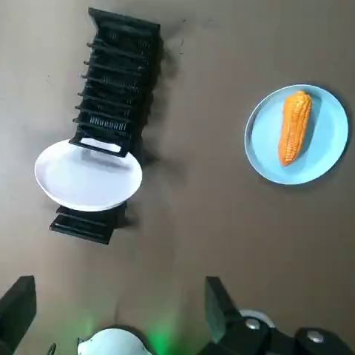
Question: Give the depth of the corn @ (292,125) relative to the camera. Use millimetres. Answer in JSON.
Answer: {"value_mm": 505}

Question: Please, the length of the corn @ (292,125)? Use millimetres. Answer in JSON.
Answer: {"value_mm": 128}

